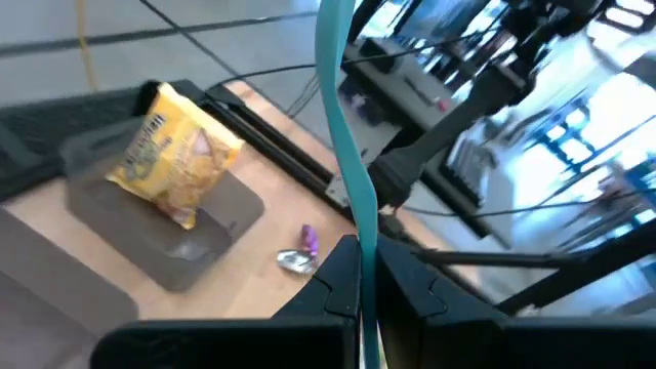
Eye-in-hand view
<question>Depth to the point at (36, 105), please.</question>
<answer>73.5 centimetres</answer>
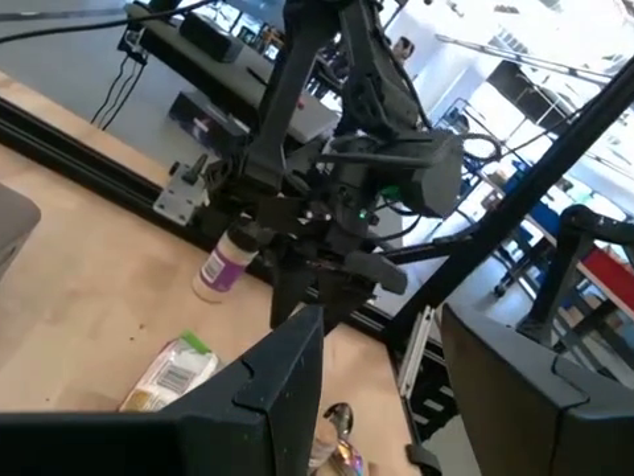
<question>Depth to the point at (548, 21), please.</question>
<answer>413.2 centimetres</answer>
